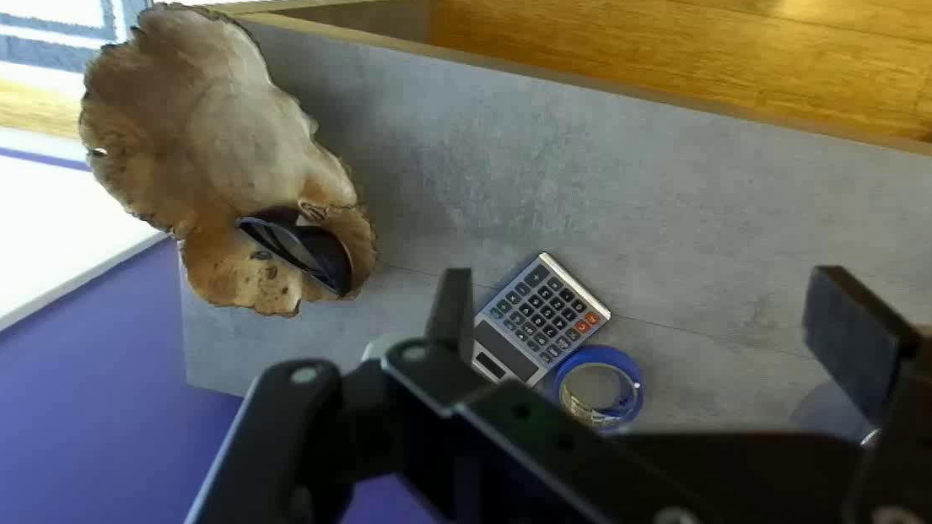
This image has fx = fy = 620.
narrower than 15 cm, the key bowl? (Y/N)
N
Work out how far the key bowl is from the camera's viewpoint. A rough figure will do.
Close to 61 cm.
